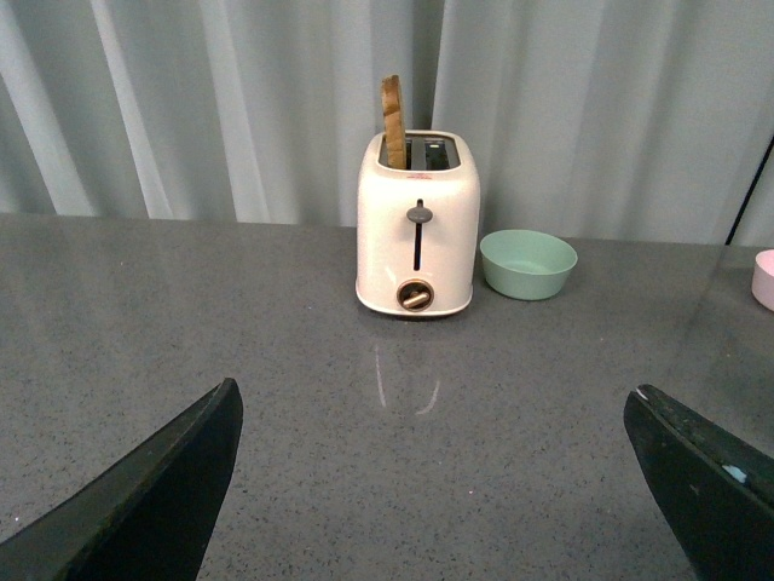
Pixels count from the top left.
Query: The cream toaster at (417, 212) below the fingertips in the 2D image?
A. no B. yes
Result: A. no
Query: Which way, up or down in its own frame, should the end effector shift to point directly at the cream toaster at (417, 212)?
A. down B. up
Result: A. down
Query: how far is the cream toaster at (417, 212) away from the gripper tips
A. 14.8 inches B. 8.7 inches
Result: A. 14.8 inches
